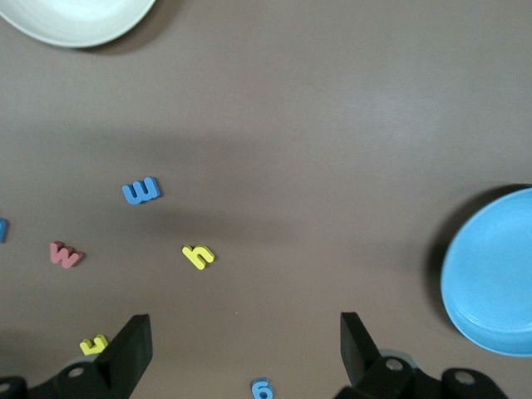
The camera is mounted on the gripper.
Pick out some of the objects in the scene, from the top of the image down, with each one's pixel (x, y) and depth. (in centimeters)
white plate: [76, 23]; 32.4 cm
blue bowl: [486, 275]; 36.5 cm

